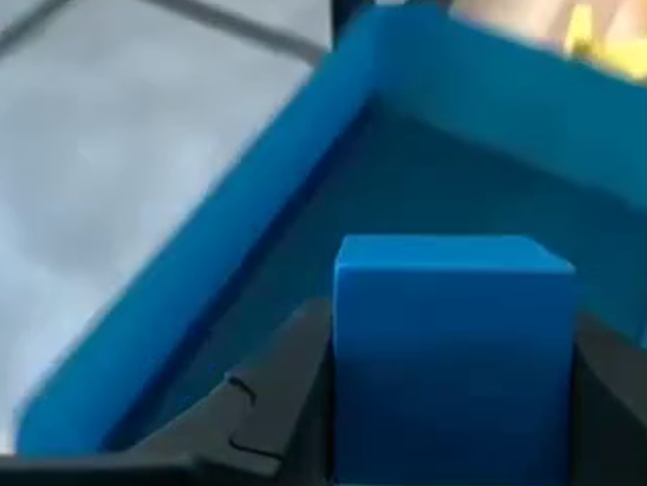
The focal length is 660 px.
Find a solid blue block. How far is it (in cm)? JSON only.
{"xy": [456, 303], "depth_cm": 8.3}
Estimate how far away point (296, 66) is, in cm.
159.8
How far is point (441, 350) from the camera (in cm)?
8.4
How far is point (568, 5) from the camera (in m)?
0.424
